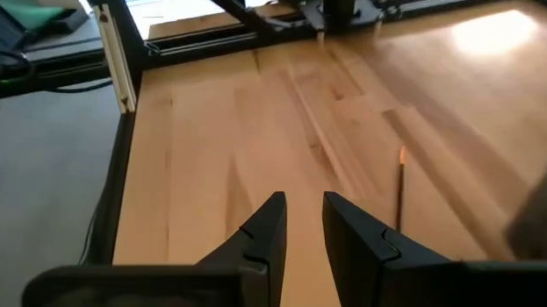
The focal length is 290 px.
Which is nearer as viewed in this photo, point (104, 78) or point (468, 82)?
point (468, 82)

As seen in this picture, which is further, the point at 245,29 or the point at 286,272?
the point at 245,29

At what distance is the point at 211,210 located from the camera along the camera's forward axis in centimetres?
28.7

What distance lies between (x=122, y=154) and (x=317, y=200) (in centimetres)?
24.4

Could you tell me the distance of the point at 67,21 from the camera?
2.662 metres

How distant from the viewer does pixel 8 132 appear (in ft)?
5.859

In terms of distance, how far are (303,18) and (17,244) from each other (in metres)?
1.492

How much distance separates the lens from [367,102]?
374mm

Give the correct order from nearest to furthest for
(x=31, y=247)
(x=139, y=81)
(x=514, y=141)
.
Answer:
1. (x=514, y=141)
2. (x=139, y=81)
3. (x=31, y=247)

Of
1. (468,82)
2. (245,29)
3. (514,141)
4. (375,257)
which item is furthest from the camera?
(245,29)

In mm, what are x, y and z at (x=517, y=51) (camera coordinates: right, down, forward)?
(373, -156, 419)

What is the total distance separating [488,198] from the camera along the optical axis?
0.263m

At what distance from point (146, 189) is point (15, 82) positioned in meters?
0.350

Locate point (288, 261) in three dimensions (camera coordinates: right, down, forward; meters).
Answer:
(0.013, 0.093, 0.244)

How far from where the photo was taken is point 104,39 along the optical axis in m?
0.404

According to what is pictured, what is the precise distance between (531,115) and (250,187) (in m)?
0.345

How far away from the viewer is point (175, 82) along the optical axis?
0.450 metres

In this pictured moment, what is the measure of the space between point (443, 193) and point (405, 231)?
0.061 metres

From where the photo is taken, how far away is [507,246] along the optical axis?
23.3cm

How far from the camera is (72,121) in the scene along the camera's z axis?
5.881 ft

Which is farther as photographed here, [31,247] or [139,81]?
[31,247]

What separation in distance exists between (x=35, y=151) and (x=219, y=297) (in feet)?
6.877

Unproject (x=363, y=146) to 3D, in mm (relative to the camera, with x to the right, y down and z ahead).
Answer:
(103, -9, 324)
